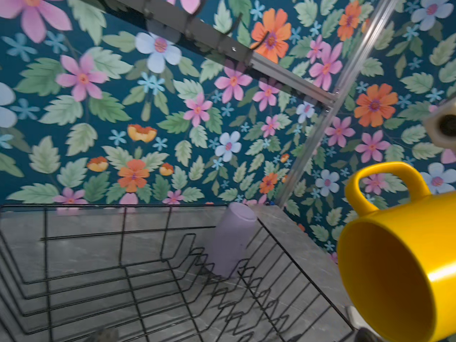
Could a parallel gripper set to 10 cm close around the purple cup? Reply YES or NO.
YES
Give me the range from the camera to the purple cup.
approx. 46.9 cm
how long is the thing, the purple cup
approx. 14.5 cm
